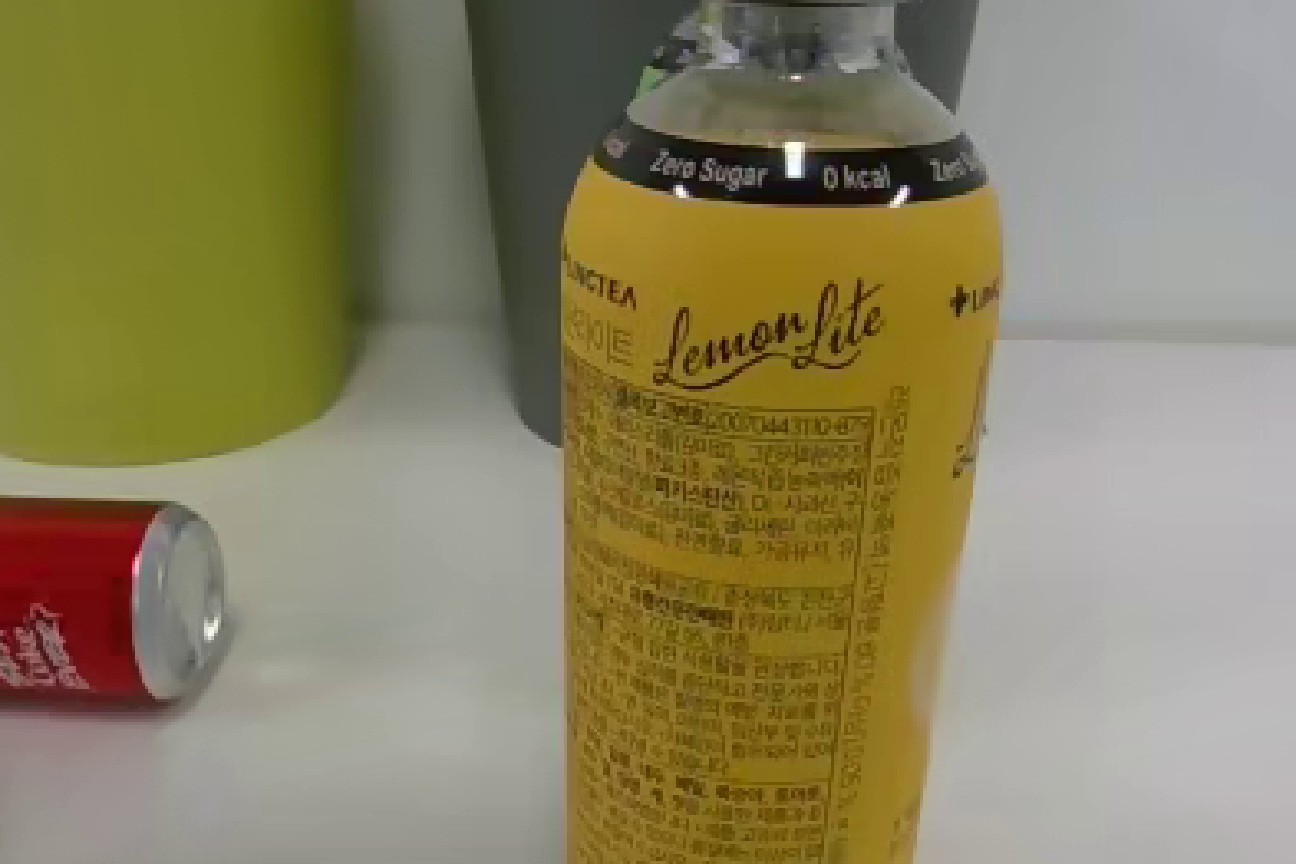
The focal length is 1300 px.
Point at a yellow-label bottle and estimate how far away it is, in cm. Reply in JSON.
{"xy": [779, 314], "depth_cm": 16.1}
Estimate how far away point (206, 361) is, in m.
0.481
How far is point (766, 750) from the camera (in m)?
0.194
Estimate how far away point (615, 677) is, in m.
0.199
